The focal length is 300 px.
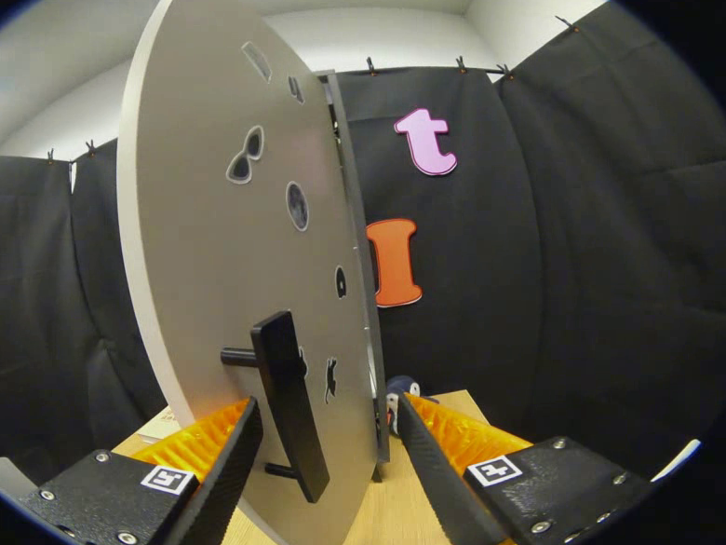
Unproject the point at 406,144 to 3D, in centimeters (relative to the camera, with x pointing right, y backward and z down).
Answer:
(14.6, -87.2, -45.3)

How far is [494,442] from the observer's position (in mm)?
90

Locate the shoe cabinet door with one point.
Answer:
(238, 280)

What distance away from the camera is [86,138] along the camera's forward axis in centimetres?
88.5

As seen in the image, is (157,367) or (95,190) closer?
(157,367)

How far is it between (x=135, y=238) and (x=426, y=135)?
96.1cm

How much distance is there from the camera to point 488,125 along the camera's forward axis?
866 millimetres

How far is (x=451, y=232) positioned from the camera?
2.920ft

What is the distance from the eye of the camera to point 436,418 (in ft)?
0.40

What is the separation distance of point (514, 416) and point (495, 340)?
38.7 centimetres

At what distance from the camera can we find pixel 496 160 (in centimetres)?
87.4

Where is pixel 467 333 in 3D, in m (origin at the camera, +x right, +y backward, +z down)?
(0.334, -0.908, 0.215)

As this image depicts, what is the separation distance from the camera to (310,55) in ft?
2.96

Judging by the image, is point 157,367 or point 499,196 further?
point 499,196

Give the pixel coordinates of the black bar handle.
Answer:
(289, 412)

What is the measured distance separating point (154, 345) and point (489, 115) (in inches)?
44.87

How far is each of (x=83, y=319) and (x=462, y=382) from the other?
4.813ft

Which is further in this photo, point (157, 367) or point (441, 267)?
point (441, 267)

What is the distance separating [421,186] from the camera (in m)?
0.88
